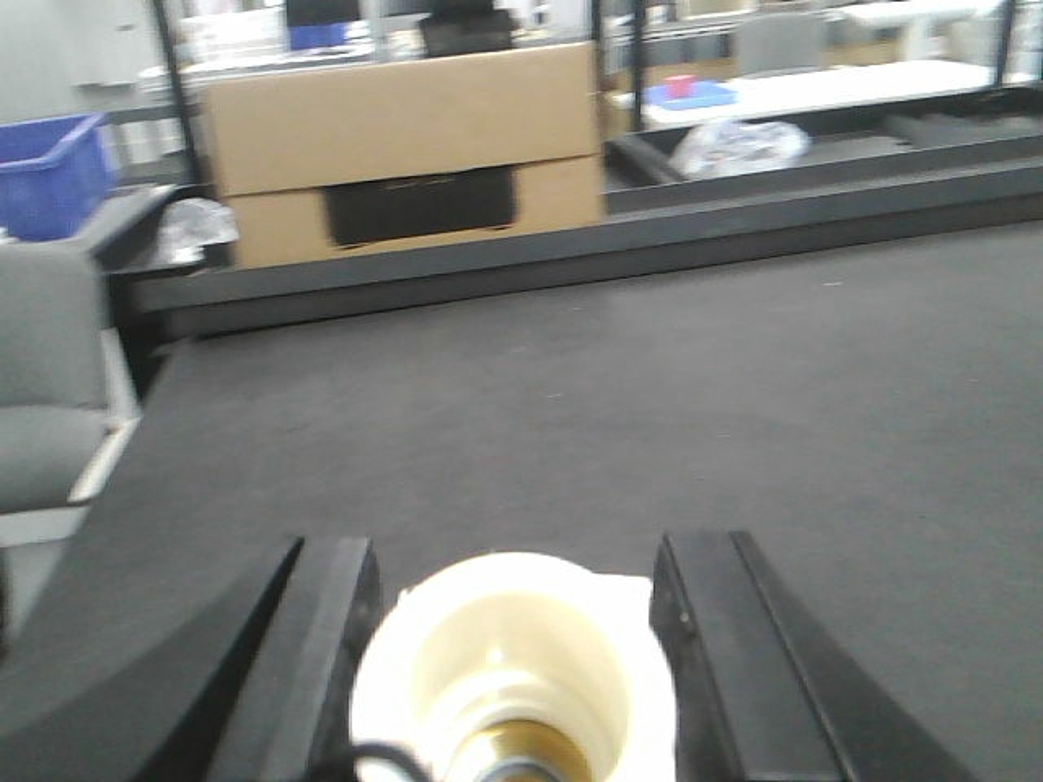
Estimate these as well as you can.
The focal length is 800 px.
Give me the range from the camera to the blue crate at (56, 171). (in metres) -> Depth: 1.490 m.
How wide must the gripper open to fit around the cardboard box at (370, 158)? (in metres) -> Probably around 0.217 m.
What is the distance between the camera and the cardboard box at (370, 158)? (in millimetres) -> It's roughly 982 mm from the lens.
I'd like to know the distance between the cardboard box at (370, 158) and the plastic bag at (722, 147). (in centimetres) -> roughly 108.0 cm
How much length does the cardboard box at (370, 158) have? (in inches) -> Approximately 18.0 in.
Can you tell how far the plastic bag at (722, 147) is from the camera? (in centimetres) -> That's 181.1 cm.
